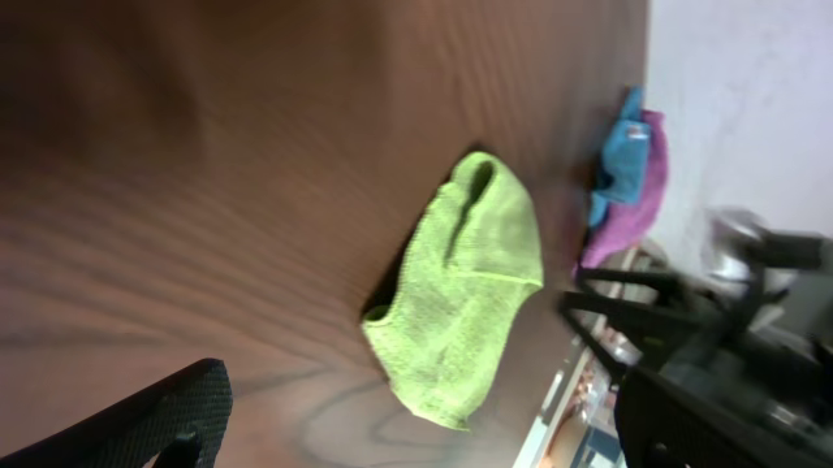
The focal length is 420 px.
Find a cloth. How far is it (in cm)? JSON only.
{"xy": [473, 267], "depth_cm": 34.3}
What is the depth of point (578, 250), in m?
0.69
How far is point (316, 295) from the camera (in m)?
0.23
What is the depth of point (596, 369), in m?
1.29
